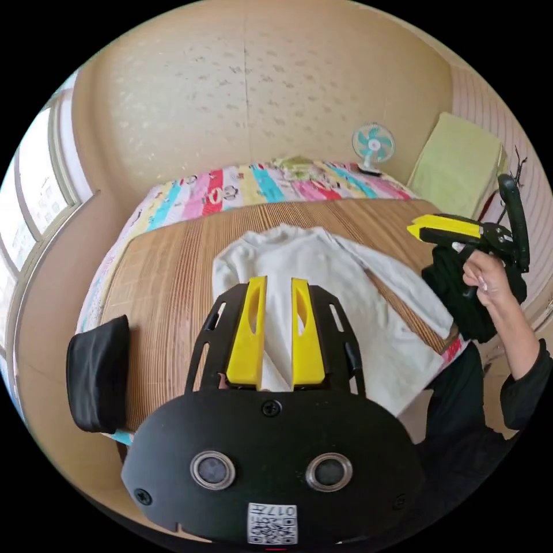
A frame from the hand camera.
### Locate a white long sleeve with one point. Answer absent if you can't see it.
345,276

